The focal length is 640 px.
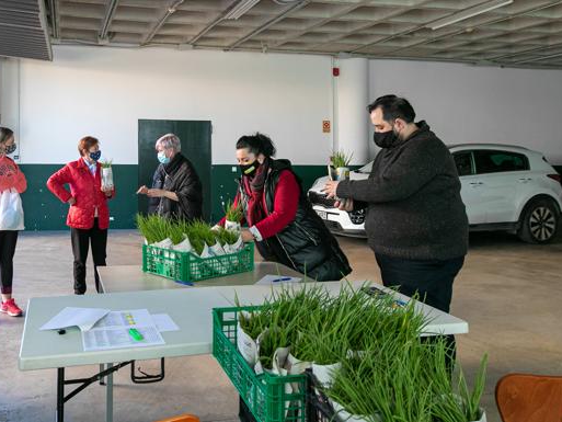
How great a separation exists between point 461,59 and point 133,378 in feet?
37.9

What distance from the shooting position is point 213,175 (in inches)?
481

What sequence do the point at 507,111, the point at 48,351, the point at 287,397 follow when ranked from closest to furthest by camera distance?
the point at 287,397
the point at 48,351
the point at 507,111

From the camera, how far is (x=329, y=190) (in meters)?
3.54

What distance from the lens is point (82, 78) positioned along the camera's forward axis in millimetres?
11346

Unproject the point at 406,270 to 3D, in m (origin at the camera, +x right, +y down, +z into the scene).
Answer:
(0.66, 0.31, 3.36)

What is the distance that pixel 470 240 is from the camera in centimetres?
1090

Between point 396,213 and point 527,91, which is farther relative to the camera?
point 527,91

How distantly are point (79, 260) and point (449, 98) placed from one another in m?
10.2

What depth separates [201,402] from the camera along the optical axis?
12.3 ft

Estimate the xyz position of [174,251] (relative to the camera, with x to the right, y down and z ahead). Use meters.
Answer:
(-0.58, 0.22, 3.48)

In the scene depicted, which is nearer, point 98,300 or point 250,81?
point 98,300

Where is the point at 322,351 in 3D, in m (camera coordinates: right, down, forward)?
(0.10, 0.34, 1.55)

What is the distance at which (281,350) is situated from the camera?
1.61 meters

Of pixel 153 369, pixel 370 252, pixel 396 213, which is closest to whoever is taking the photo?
pixel 396 213

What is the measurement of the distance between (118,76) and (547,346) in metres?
8.93

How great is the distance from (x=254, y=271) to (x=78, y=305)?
4.53 ft

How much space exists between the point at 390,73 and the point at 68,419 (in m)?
11.1

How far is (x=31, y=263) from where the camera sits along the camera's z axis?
8.20 m

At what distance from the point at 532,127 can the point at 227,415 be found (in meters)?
12.8

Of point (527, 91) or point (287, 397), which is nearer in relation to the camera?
point (287, 397)

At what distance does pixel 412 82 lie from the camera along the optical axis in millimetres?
13477

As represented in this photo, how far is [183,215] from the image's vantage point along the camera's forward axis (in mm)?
5313
